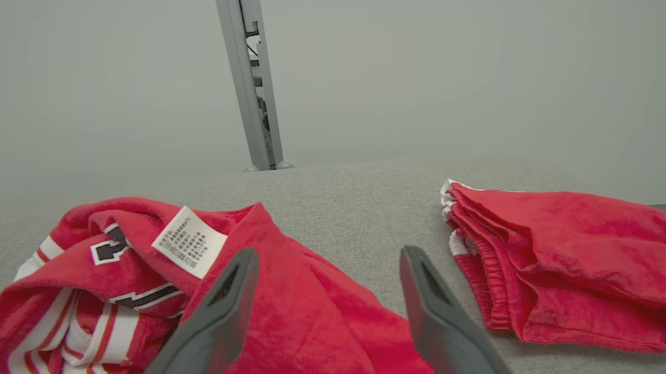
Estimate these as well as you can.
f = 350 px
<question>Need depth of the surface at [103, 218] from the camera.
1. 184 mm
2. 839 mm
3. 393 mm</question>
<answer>1</answer>
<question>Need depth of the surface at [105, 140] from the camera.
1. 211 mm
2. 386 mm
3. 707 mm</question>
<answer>3</answer>
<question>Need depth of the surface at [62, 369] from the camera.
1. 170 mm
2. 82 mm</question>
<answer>1</answer>
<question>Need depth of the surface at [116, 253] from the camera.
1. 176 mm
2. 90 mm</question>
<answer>1</answer>
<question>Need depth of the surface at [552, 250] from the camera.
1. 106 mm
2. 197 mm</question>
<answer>2</answer>
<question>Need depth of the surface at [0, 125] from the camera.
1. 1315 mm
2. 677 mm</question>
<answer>2</answer>
